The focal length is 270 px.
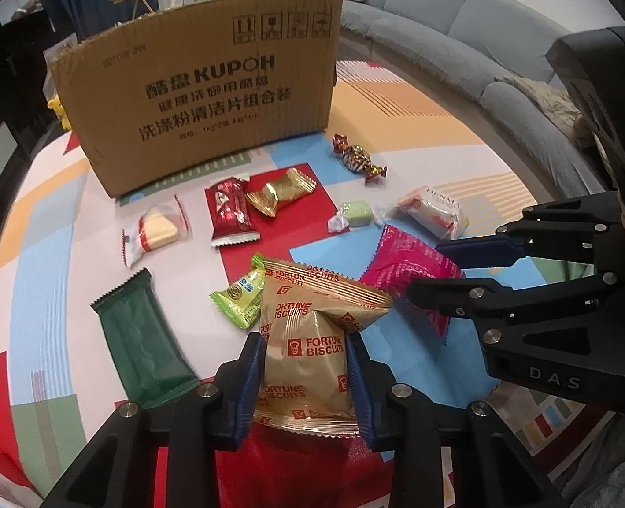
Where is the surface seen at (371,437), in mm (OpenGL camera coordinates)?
(17, -51, -62)

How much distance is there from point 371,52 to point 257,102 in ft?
4.351

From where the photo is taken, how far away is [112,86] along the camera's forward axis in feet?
0.405

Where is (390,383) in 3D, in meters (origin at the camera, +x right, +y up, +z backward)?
(0.026, -0.043, -0.081)

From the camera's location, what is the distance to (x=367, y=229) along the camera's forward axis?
208 mm

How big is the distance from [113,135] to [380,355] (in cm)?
25.4

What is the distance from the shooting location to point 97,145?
0.499 ft

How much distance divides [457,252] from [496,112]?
2.833 ft

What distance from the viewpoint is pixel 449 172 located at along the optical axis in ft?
0.862

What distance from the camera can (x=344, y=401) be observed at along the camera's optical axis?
97 millimetres

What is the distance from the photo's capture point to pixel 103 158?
165 mm

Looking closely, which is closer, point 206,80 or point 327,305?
point 327,305

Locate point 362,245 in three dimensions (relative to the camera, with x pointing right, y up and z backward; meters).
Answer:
(0.037, 0.007, -0.200)

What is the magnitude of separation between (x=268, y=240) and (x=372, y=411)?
0.148 metres

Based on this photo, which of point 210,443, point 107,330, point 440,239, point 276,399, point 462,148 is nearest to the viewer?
point 210,443

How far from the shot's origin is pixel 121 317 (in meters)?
0.145

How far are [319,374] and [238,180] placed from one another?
162 millimetres

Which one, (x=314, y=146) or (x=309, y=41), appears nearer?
(x=309, y=41)

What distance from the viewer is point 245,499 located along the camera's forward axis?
103mm

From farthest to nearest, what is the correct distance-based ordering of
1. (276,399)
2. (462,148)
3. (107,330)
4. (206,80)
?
(462,148) > (206,80) > (107,330) > (276,399)

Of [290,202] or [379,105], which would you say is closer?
[290,202]

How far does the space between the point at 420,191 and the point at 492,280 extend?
0.120 metres

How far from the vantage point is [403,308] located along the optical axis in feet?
0.575
